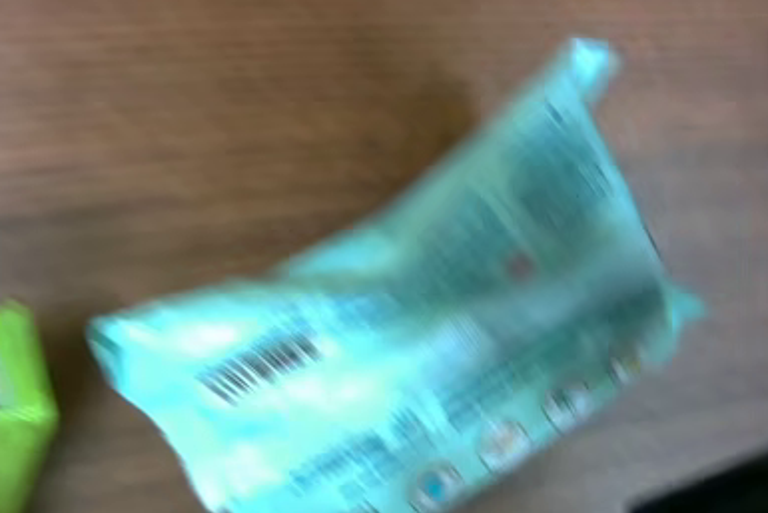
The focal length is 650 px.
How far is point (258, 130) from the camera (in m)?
0.154
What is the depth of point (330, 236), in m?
0.162
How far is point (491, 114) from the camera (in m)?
0.170
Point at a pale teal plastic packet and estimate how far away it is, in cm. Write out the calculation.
Pixel: (411, 354)
Edge pixels: (184, 472), (635, 207)
Size in the image = √((635 - 184)² + (472 - 207)²) = 523 px
True size ≈ 11.5 cm
Distance = focal length · true size / size in the image = 650 · 11.5 / 523 = 14.3 cm
